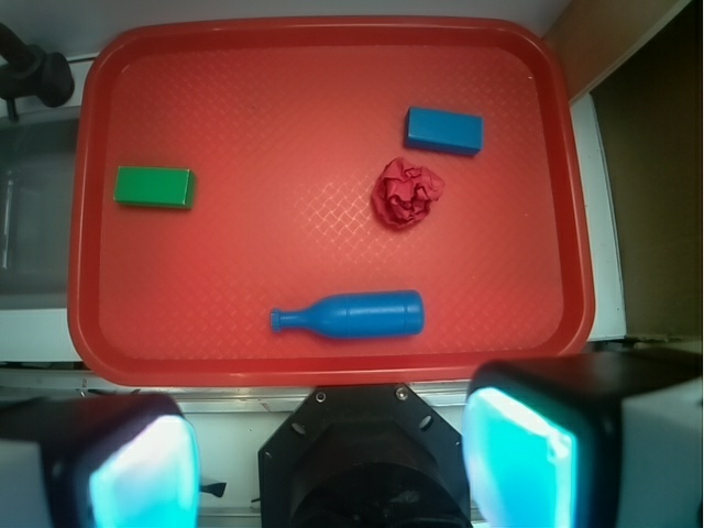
(1) Locate the tray and estimate the distance from the camera (cm). Answer in JSON.
Solution: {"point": [329, 369], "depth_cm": 27.1}
(2) Locate the blue bottle with one point. Answer in JSON.
Solution: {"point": [353, 315]}
(3) Is the green block near x=155, y=185 in excess of 40 centimetres from the lens? Answer in JSON.
Solution: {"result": false}
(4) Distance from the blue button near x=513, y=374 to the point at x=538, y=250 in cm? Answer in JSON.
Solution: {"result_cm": null}
(5) Can you tell how far the crumpled red rag near x=408, y=193 is from the camera in cm? Answer in JSON.
Solution: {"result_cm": 26.2}
(6) distance from camera to the point at x=325, y=124 in cm? Answer in JSON.
Solution: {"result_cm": 29.6}
